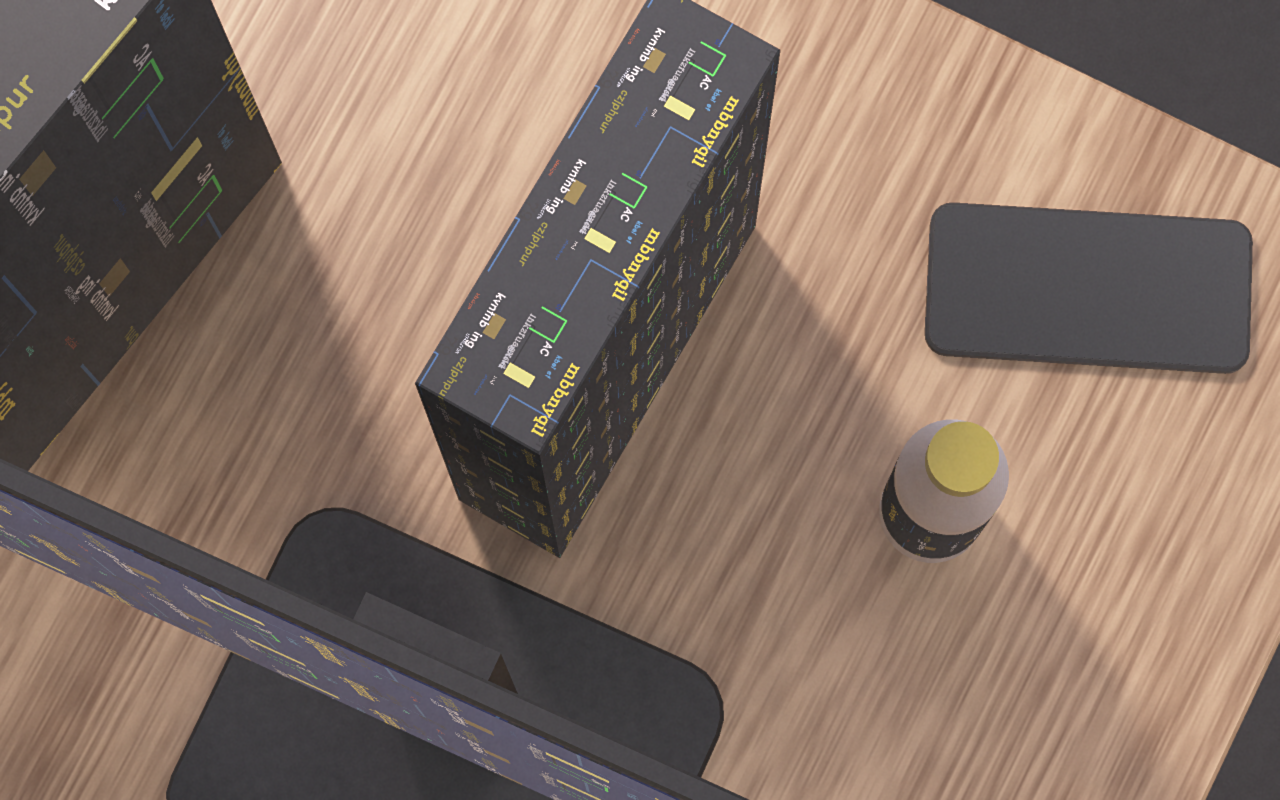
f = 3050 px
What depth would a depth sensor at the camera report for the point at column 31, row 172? About 3.8 feet.
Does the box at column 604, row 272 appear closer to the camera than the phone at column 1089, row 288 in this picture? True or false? true
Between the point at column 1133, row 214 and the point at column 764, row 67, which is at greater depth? My answer is the point at column 1133, row 214.
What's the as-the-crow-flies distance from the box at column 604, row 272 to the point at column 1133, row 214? Just about 1.2 feet.
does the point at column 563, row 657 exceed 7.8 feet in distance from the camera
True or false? false
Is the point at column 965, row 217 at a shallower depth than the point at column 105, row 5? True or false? false
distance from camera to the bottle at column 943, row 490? Roughly 4.2 feet from the viewpoint.
